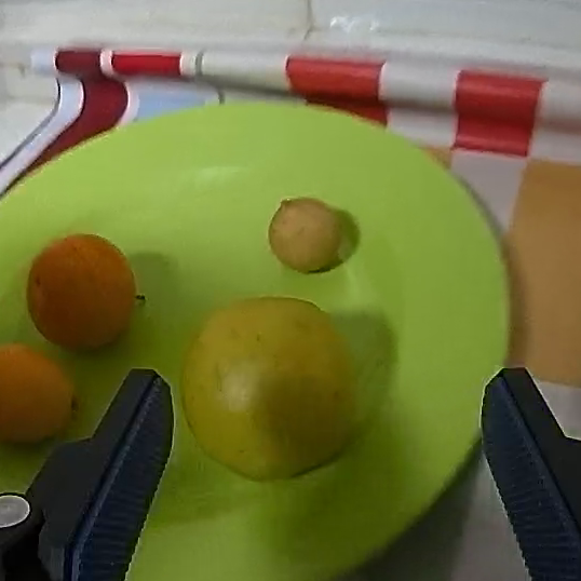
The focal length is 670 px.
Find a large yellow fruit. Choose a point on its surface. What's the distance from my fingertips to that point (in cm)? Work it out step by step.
Where the fingertips would meet: pixel (333, 386), depth ~ 12.9 cm
Large yellow fruit: pixel (266, 388), depth ~ 16.3 cm
Forward = object depth - fingertip depth = 16.3 - 12.9 = 3.4 cm
Right of the fingertips ~ -1.7 cm
Down from the fingertips ~ 1.0 cm
Total distance = sqrt(forward**2 + right**2 + down**2) = sqrt(3.4**2 + (-1.7)**2 + 1.0**2) = 3.9 cm
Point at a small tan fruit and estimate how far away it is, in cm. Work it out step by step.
Location: (308, 232)
Opposite edges: (268, 235), (343, 235)
Apparent size = 343 - 268 = 75 px
Actual size ~ 2.6 cm
Depth = focal length * actual size / apparent size = 670 * 2.6 / 75 = 23.2 cm
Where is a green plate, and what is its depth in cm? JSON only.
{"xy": [188, 188], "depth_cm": 27.8}
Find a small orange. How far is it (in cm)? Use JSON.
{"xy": [80, 281], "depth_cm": 20.9}
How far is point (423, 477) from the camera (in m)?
0.165
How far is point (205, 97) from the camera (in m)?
0.317
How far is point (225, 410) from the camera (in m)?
0.163
